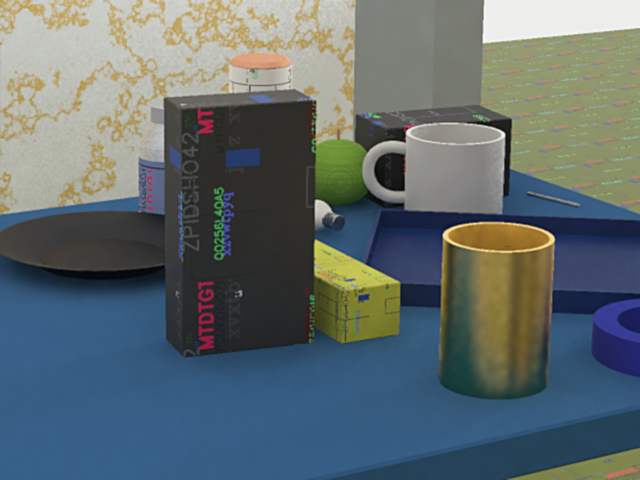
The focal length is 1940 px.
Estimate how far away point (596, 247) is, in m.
1.578
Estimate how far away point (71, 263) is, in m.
1.511
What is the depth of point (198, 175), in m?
1.282
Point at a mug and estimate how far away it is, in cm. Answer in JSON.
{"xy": [496, 310], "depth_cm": 122.6}
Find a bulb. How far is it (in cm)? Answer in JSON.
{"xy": [327, 218], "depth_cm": 160.4}
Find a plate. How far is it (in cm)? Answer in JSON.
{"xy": [89, 244], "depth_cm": 156.3}
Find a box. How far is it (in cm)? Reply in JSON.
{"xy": [239, 220], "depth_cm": 130.1}
